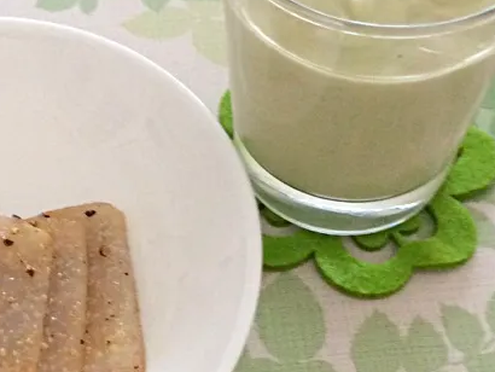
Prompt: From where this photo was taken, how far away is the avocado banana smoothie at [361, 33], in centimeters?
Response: About 32 cm.

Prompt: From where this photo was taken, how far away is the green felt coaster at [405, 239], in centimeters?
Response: About 38 cm.

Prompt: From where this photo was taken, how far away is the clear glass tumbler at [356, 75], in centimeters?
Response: About 33 cm.

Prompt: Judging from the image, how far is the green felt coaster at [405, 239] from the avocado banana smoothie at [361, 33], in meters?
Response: About 0.08 m.

